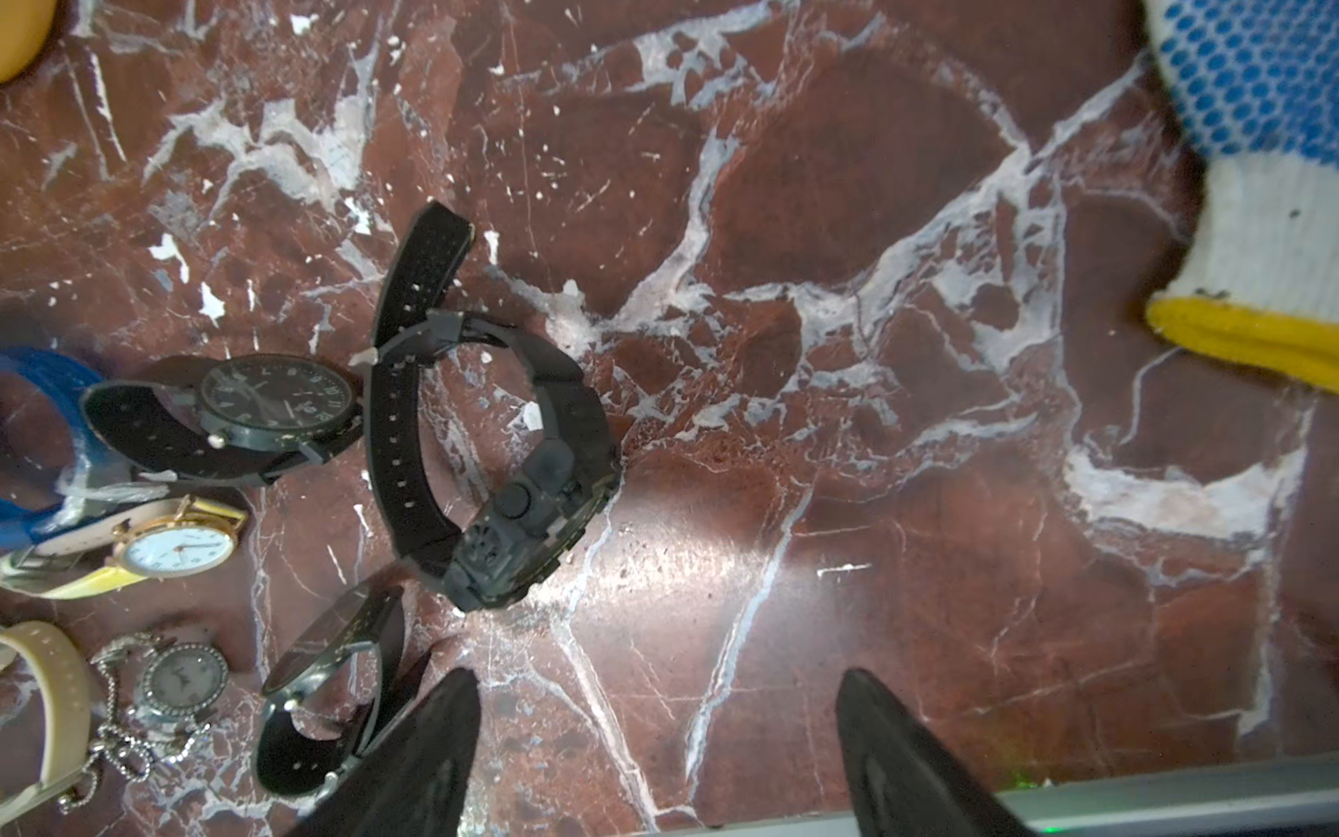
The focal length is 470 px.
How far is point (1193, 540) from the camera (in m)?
0.144
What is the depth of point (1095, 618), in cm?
15.1
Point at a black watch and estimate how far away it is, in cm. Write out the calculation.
Pixel: (300, 765)
Opposite edges: (257, 780), (403, 614)
Size in pixels = sqrt((403 - 257)**2 + (780 - 614)**2) = 221 px
Physical size ~ 7.7 cm
Depth = focal length * physical size / size in pixels = 470 * 7.7 / 221 = 16.4 cm
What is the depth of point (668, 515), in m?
0.163
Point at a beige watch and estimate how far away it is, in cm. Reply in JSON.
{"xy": [174, 538], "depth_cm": 16.5}
